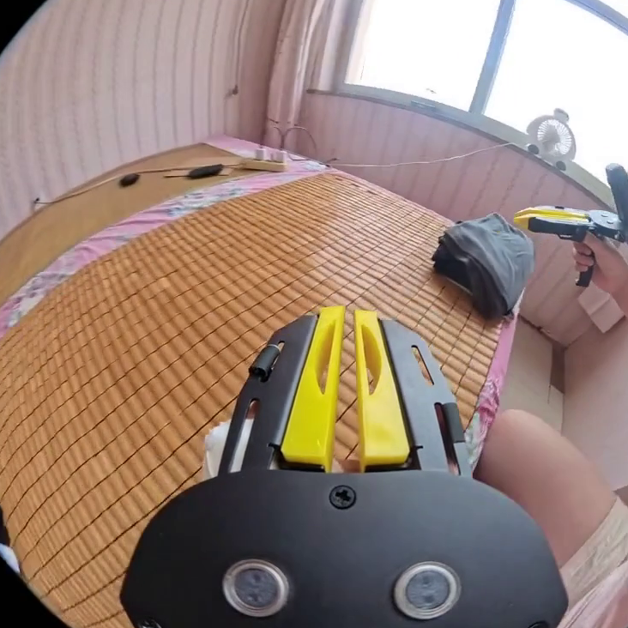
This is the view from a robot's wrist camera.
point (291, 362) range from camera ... 9 centimetres
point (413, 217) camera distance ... 80 centimetres
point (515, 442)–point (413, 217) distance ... 79 centimetres
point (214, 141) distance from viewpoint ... 138 centimetres
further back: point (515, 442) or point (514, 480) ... point (515, 442)
